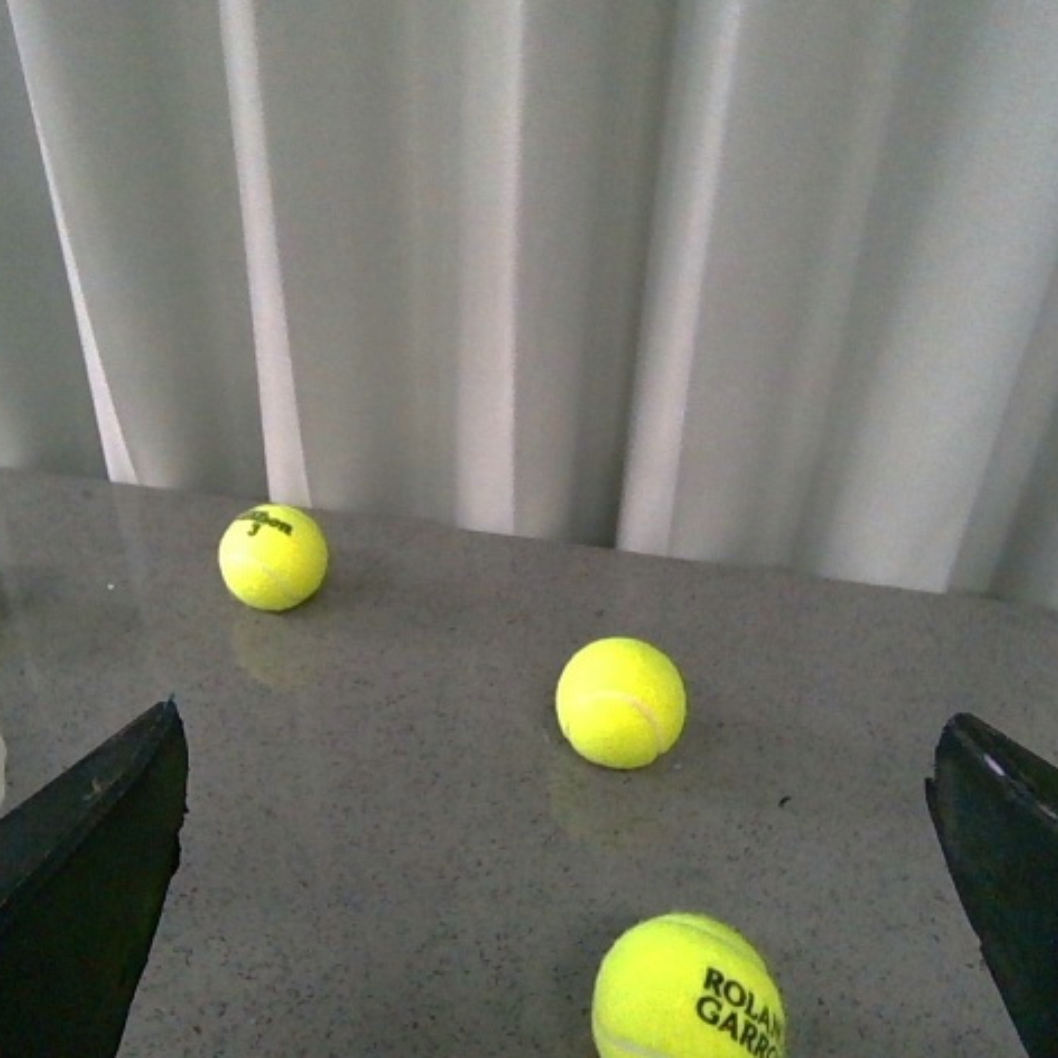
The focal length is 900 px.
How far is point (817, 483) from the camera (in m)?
0.64
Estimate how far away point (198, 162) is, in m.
0.61
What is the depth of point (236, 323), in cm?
66.9
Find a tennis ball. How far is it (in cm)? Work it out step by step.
Position in the image: (687, 991)
Opposite edges: (595, 986), (774, 986)
Apparent size = 774 - 595 = 179 px
Physical size ~ 6.3 cm
Distance from the camera = focal length * physical size / apparent size = 900 * 6.3 / 179 = 31.7 cm
